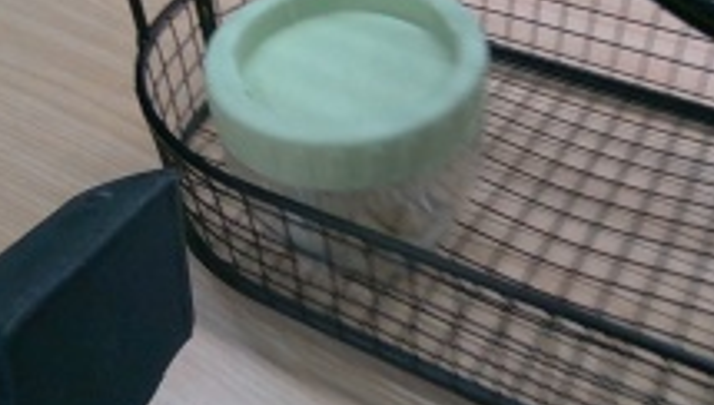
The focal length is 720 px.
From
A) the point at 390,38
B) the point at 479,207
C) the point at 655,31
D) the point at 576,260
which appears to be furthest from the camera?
the point at 655,31

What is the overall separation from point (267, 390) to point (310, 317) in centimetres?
2.5

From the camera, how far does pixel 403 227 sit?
20.5 centimetres

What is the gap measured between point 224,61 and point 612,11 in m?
0.232

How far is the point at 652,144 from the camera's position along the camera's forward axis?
0.921 feet

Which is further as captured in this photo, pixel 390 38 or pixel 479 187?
pixel 479 187

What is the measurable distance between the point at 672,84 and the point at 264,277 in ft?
0.656

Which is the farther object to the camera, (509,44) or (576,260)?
(509,44)

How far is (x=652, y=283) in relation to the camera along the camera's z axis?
230mm

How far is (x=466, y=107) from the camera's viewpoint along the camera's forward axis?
7.49 inches

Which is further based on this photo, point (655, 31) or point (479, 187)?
point (655, 31)

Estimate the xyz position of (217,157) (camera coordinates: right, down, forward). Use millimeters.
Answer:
(-54, -18, 294)

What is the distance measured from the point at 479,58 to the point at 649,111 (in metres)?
0.136

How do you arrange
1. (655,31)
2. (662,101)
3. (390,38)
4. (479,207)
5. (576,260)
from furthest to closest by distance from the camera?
1. (655,31)
2. (662,101)
3. (479,207)
4. (576,260)
5. (390,38)

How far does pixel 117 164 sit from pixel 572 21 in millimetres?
222

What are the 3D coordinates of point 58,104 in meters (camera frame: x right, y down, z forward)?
(-0.128, -0.043, 0.329)

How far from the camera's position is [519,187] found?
0.268 m

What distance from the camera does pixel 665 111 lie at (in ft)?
0.969

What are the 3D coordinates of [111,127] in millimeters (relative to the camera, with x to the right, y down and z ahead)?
(-101, -32, 314)

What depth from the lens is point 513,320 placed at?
225mm

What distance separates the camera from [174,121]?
0.972 ft

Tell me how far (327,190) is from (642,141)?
0.156 meters

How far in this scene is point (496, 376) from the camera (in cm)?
21.2
